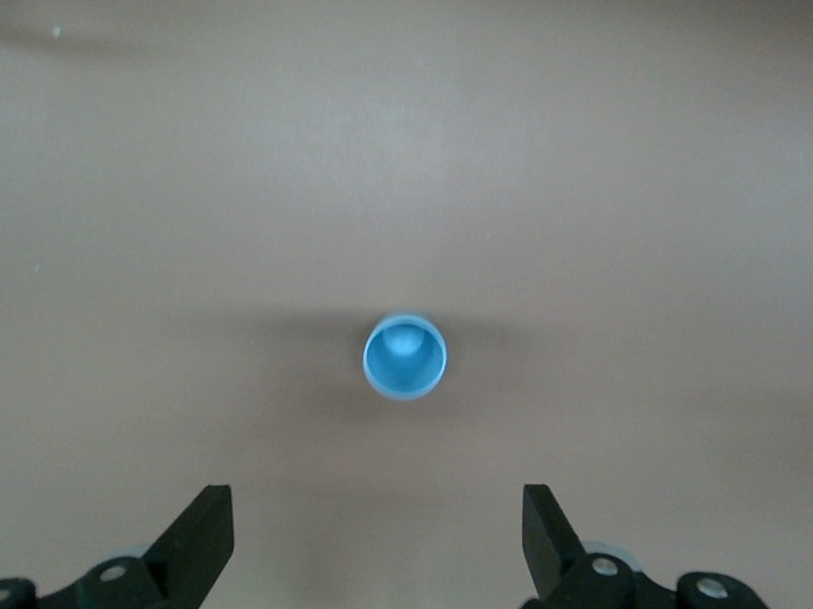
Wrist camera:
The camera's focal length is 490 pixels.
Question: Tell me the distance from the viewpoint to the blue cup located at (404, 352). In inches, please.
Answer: around 22.1 inches

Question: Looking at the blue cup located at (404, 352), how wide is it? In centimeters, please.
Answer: around 8.9 centimeters

